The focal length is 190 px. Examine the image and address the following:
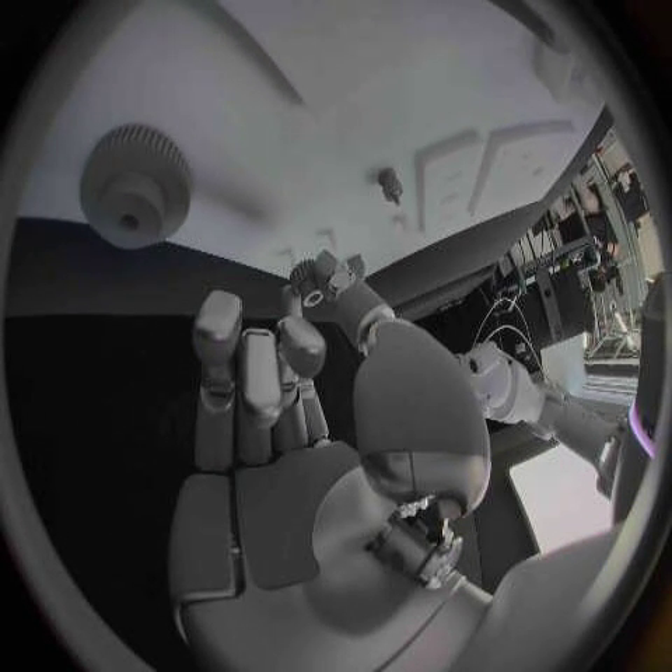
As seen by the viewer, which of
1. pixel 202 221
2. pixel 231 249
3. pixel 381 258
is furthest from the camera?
pixel 381 258

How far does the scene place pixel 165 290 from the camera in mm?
144

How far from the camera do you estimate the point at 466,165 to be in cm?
10.3

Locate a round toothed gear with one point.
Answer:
(136,182)

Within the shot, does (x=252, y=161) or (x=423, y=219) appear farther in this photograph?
(x=423, y=219)

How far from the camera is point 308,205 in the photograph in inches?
4.85

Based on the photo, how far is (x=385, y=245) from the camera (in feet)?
0.710

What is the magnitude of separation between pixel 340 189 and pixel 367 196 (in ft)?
0.083

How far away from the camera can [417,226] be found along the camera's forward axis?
7.43 inches

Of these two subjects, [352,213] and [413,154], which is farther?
[352,213]

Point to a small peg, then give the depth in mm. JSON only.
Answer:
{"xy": [387, 177], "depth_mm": 108}

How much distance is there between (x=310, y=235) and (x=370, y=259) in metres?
0.111

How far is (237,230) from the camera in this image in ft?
0.390

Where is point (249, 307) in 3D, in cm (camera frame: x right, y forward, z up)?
(-12.0, 26.5, 3.4)

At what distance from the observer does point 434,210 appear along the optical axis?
159 millimetres

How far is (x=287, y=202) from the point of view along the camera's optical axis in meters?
0.114

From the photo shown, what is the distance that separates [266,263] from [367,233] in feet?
0.343

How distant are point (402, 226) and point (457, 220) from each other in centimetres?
8.3

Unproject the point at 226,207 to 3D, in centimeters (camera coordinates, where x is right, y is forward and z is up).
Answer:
(-6.5, 9.7, 6.4)
